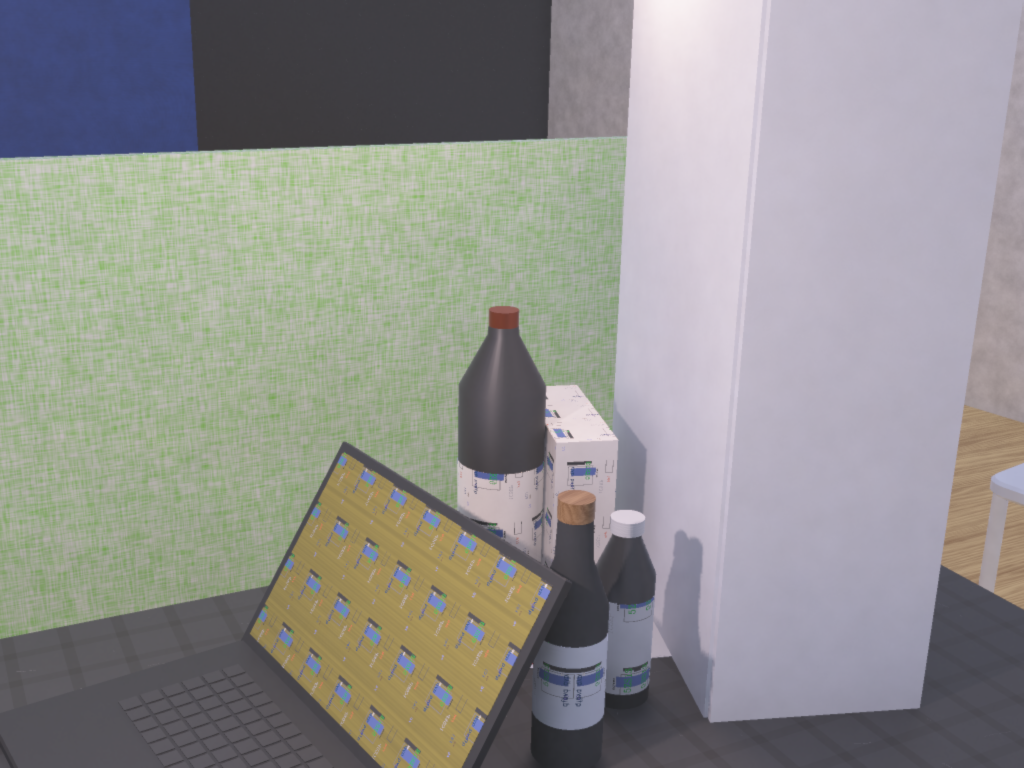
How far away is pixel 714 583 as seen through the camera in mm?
1016

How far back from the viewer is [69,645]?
114.8 centimetres

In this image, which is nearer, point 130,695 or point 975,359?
point 130,695

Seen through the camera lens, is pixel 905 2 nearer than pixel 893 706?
Yes

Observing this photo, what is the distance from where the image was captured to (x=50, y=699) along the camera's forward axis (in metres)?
1.039

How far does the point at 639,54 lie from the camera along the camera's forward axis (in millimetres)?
1217

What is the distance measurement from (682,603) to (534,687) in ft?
0.657

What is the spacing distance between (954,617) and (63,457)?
3.455ft

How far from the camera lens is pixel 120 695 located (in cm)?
104.8

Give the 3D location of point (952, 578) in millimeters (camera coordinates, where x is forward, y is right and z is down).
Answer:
(1325, 489, 216)

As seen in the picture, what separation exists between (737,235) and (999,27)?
24.5 centimetres

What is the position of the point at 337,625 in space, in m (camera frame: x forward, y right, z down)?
(1.051, -0.154, 0.213)

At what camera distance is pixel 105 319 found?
4.765 feet

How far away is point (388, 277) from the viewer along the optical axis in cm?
160.7

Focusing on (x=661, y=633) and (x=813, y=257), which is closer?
(x=813, y=257)

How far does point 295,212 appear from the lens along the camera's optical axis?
59.95 inches

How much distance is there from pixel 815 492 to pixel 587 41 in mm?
4480
